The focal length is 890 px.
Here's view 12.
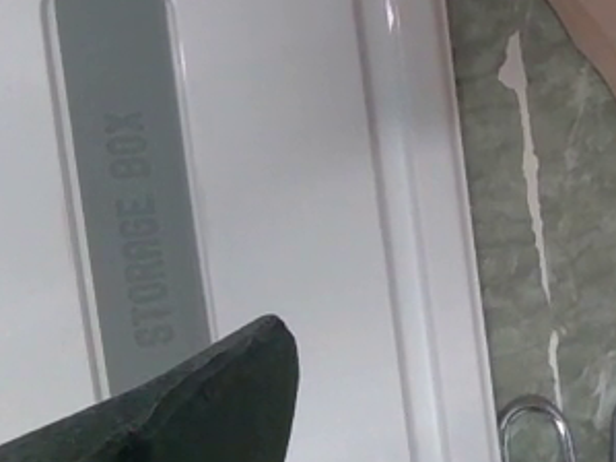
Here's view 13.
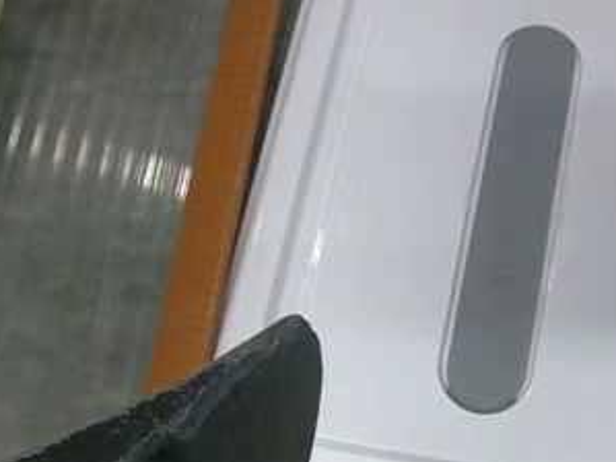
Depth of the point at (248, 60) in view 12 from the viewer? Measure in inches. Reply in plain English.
It's 11.9 in away.
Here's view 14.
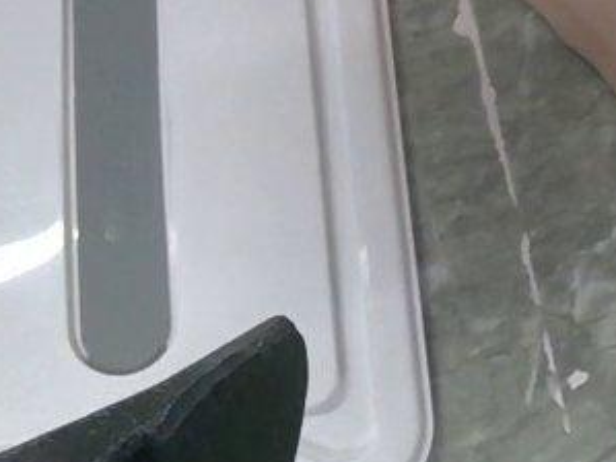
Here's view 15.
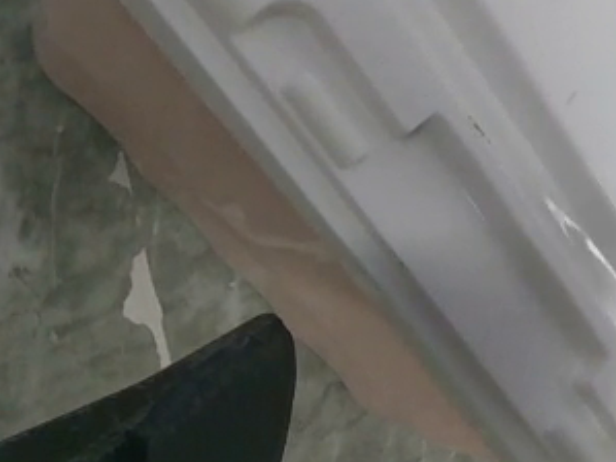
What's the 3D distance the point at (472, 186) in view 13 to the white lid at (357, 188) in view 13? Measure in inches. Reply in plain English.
I get 1.9 in.
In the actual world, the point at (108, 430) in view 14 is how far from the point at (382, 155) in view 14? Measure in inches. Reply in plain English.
I get 10.7 in.
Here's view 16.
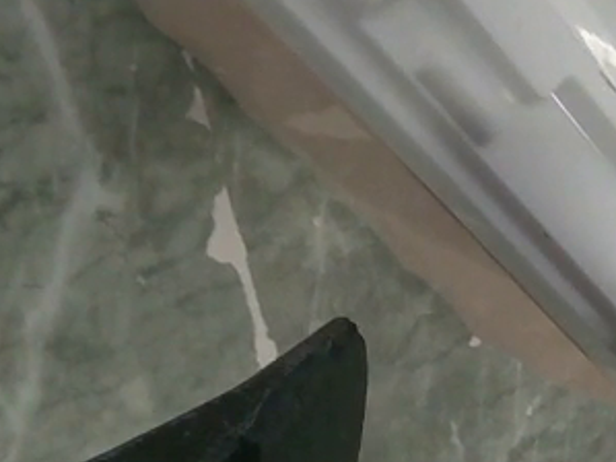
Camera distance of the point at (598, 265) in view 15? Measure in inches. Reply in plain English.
The camera is 6.0 in from the point at (598, 265) in view 15.
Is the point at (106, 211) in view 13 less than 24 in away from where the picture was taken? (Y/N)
Y
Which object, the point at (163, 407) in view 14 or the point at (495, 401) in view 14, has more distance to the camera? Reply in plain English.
Farther: the point at (495, 401) in view 14
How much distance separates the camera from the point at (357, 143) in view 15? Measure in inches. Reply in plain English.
5.3 in, roughly.
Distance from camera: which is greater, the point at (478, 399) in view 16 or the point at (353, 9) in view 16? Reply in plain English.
The more distant is the point at (478, 399) in view 16.
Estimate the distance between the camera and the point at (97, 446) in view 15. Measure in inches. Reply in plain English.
Around 3.8 in.
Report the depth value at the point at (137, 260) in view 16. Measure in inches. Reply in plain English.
Maybe 10.3 in.
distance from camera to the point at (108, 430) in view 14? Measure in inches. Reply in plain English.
Depth: 4.0 in.
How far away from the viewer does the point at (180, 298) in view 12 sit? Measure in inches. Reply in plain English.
Approximately 11.8 in.
